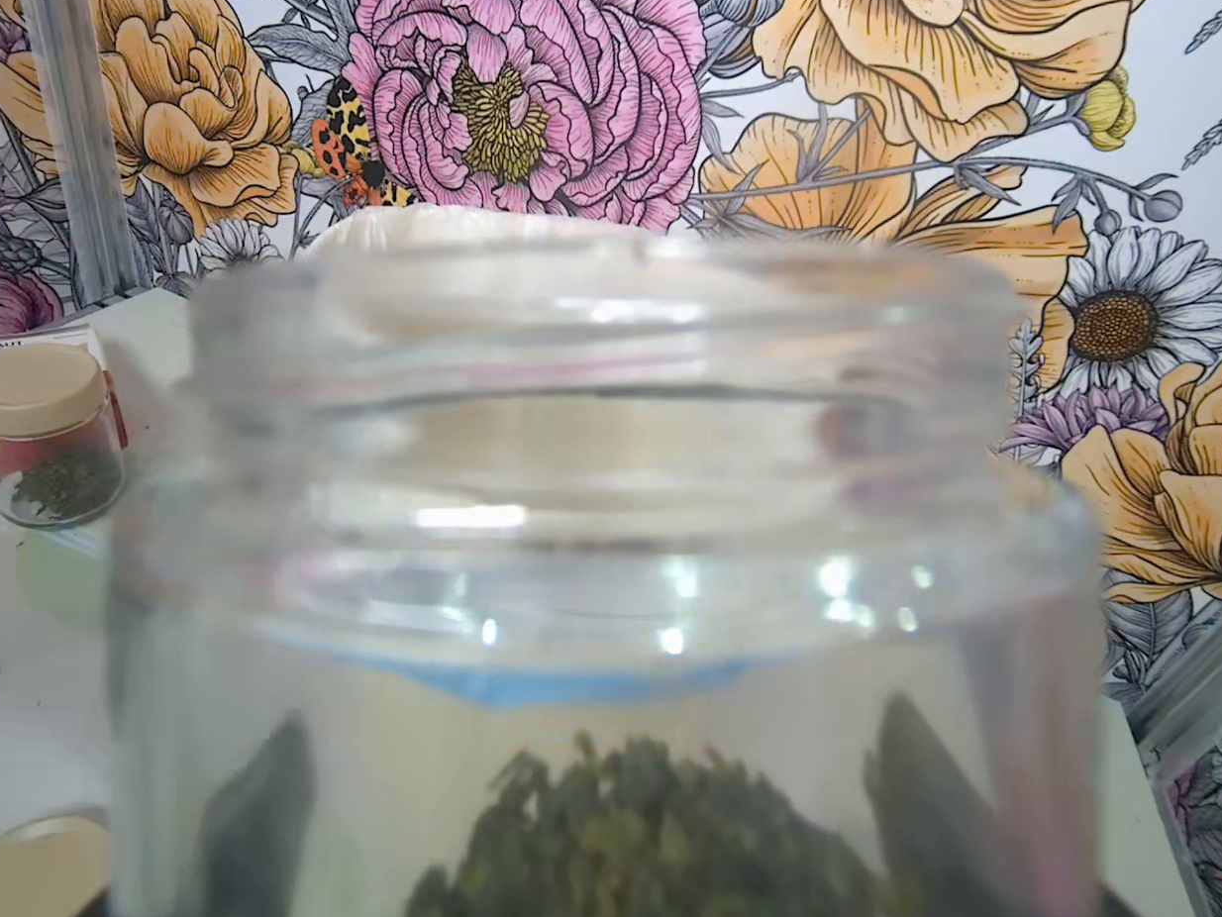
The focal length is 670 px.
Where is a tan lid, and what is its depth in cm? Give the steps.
Position in the image: (34, 388)
Endpoints: (25, 344), (36, 436)
Span in pixels = sqrt((36 - 25)**2 + (436 - 344)**2) = 93 px
Physical span ~ 6.6 cm
Depth = focal length * physical span / span in pixels = 670 * 6.6 / 93 = 47.5 cm
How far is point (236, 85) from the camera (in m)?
0.648
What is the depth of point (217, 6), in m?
0.619
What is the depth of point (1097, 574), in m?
0.565
